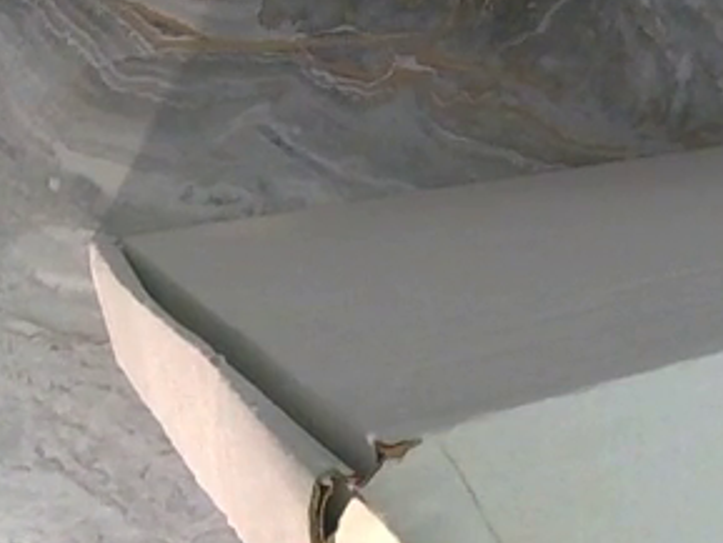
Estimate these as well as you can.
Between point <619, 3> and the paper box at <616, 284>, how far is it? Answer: 13.9 centimetres
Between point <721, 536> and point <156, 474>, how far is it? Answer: 14.7 centimetres
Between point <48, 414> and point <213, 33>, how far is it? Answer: 8.8 centimetres
